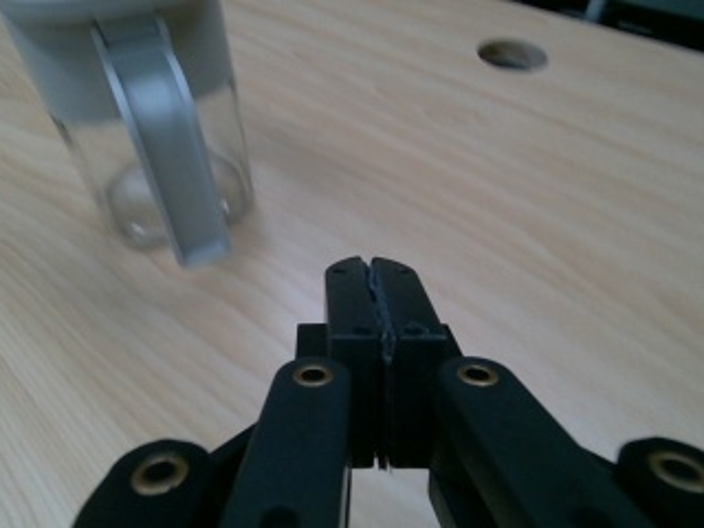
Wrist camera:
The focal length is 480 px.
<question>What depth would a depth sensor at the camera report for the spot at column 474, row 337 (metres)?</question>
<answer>0.199</answer>
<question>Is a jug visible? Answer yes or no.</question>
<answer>yes</answer>
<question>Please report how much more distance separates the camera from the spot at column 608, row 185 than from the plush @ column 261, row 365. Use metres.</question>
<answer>not visible</answer>
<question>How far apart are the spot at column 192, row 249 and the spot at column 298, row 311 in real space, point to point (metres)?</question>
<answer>0.052</answer>
